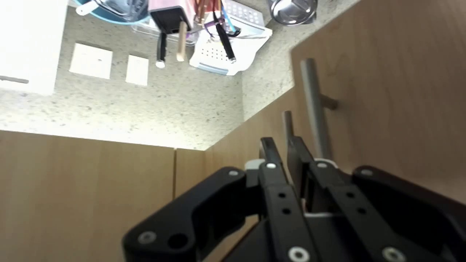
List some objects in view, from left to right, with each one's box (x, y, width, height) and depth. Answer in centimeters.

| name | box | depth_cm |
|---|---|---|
| wooden cabinet | [0, 131, 174, 131] | 50.5 |
| white wall outlet | [70, 43, 42, 36] | 90.0 |
| blue bowl | [75, 0, 74, 25] | 83.7 |
| white wall outlet | [126, 55, 23, 31] | 97.0 |

